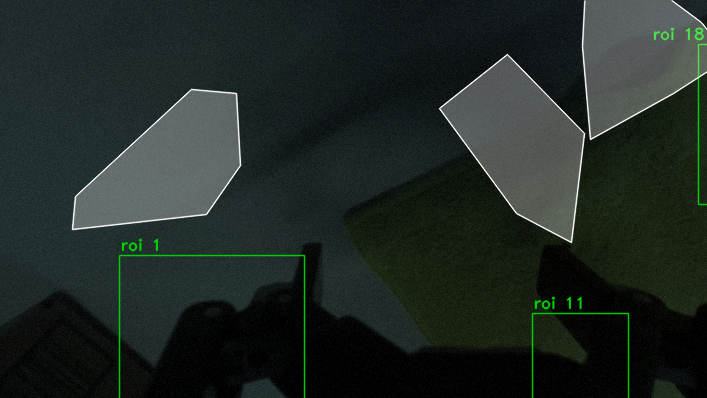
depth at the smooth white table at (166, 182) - 18.4 cm.
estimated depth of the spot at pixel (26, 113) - 17.3 cm.
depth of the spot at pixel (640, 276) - 18.3 cm.
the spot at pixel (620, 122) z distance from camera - 15.0 cm.
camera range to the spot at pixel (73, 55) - 15.9 cm.
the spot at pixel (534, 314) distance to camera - 19.7 cm.
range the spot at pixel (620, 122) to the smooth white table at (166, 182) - 18.8 cm.
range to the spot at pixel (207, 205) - 18.8 cm.
